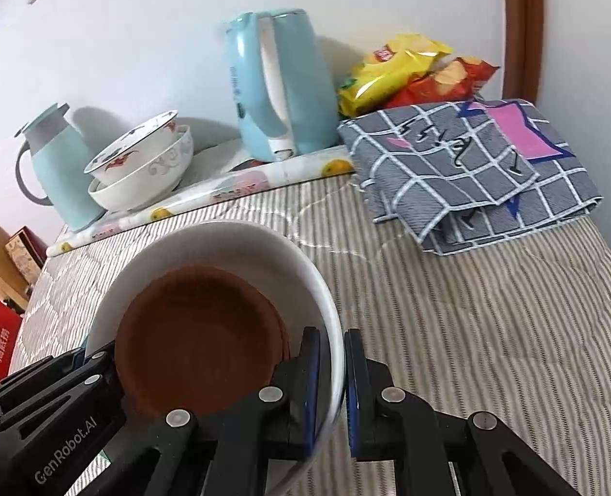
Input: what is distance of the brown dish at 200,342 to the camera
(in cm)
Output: 12.1 cm
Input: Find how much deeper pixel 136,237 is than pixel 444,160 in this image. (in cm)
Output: 11.6 cm
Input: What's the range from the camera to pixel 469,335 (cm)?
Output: 19.9 cm
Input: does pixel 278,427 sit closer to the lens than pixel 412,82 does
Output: yes
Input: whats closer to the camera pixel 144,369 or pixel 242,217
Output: pixel 144,369
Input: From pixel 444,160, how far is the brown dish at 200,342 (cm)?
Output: 27.8 cm
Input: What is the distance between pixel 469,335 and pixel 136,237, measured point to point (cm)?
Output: 43.4 cm
